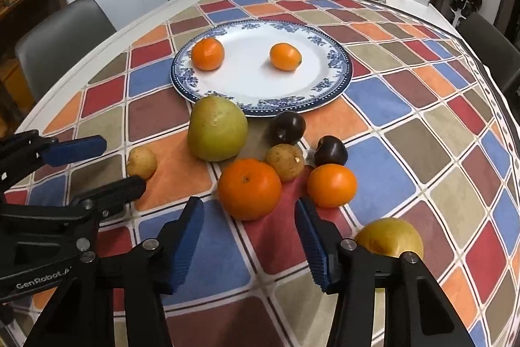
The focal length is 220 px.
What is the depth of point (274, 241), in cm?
13.9
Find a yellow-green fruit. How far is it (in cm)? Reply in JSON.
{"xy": [387, 236], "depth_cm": 9.4}
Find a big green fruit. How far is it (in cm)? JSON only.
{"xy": [218, 125], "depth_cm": 15.0}
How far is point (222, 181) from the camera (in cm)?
13.8
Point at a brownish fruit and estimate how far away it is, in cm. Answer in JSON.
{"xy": [285, 157], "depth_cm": 15.0}
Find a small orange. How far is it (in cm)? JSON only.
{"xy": [331, 182], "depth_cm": 13.6}
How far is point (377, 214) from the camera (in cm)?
14.2
